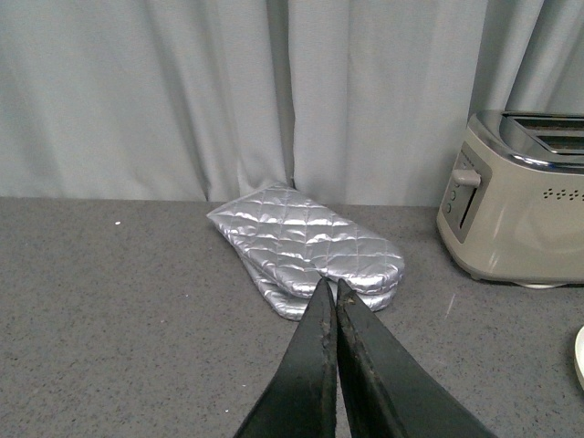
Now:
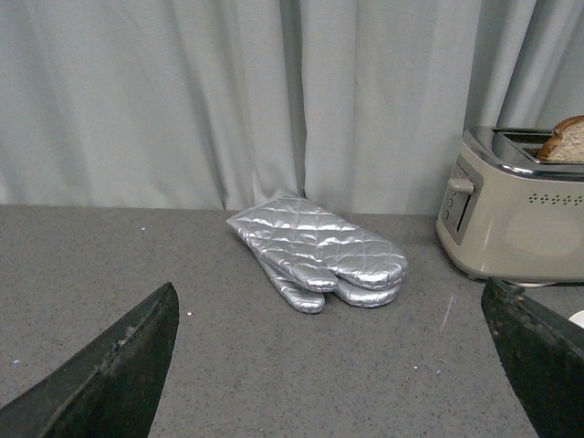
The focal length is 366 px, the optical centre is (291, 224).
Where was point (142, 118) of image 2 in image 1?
[112, 100]
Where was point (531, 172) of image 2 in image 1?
[546, 163]
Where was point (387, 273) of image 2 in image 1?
[382, 276]
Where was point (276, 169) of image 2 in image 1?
[262, 157]
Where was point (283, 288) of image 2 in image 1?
[267, 292]
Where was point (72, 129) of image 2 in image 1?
[35, 113]
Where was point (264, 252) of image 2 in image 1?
[246, 251]
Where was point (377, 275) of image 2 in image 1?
[371, 278]
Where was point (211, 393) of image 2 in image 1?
[181, 417]
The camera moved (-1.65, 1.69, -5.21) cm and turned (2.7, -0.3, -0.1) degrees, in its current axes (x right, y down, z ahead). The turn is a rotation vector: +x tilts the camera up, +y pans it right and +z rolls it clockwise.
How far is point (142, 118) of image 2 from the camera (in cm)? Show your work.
Same point in image 1: (112, 100)
Lens distortion: small
With the camera's turn undone = (112, 100) rotated by (-2.7, 0.3, 0.1) degrees = (117, 119)
Shift in x = 117 - 142 = -25 px
Pixels from centre = 117 - 291 = -174 px
Depth = (focal length * move right - pixels from centre * move ahead) / shift = (366 * (-1.65) - (-174) * (-5.21)) / (-25) = (-603.9 - 906.54) / (-25) = -1510.44 / (-25) = 60.4 cm
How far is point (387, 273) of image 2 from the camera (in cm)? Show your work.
Same point in image 1: (382, 276)
Lens distortion: small
With the camera's turn undone = (382, 276) rotated by (-2.7, 0.3, 0.1) degrees = (385, 294)
Shift in y = 294 - 273 = 21 px
Pixels from centre = 294 - 224 = 70 px
Depth = (focal length * move down - pixels from centre * move ahead) / shift = (366 * 1.69 - 70 * (-5.21)) / 21 = (618.54 - (-364.7)) / 21 = 983.24 / 21 = 46.8 cm
